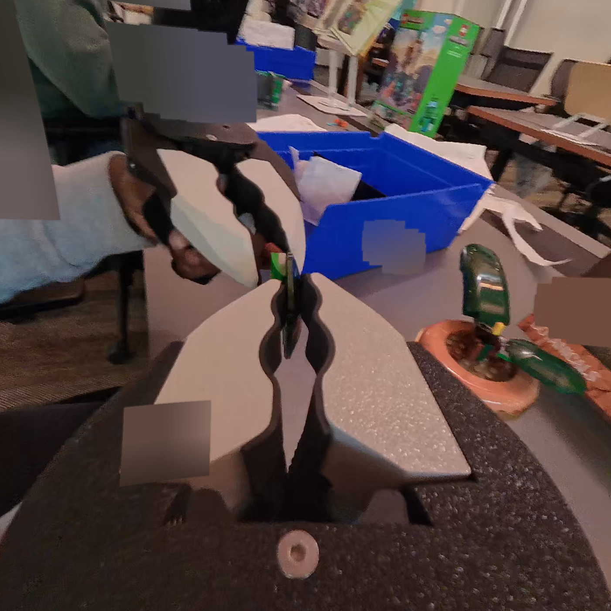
(1) Is the spot at (126, 210) nearer than 60 centimetres to the camera or not? Write 1 for yes and 0 for no.
Solution: 1
(2) Of the spot at (427, 473) and the spot at (579, 22), which one is farther from the camera?
Solution: The spot at (579, 22).
(3) If I'm looking through this camera, how far away is the spot at (56, 336), in cm?
Solution: 115 centimetres.
(4) Camera distance of the spot at (39, 339), in cm?
Solution: 113 centimetres.
(5) From where this photo was taken, how far away is the spot at (31, 411), in cm?
Solution: 37 centimetres.
(6) distance from camera to the spot at (69, 483), in cm?
Solution: 6 centimetres.
(7) If I drew a straight line from the spot at (427, 473) to the spot at (126, 210), how long would it be, in cm?
Solution: 26 centimetres.
